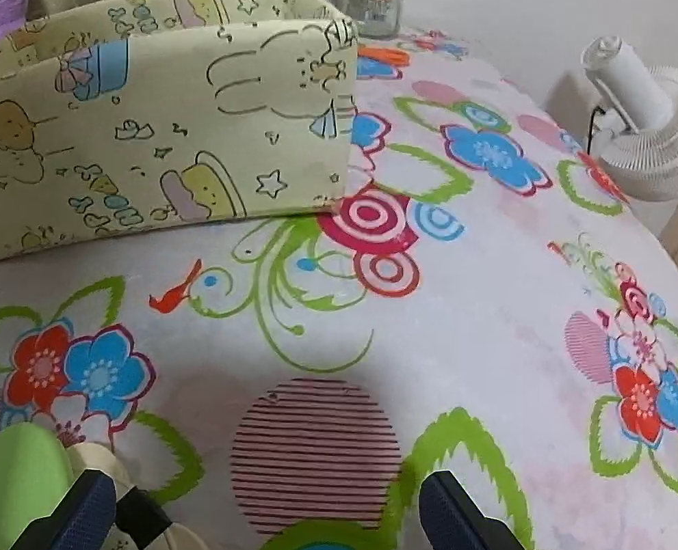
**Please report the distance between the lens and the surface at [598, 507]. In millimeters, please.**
126 mm

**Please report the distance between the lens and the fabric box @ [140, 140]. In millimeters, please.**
148 mm

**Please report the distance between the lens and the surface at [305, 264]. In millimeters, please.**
186 mm

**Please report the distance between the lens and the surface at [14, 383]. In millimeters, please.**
131 mm

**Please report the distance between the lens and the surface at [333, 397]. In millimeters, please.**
145 mm

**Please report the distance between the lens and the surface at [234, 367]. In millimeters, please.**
149 mm

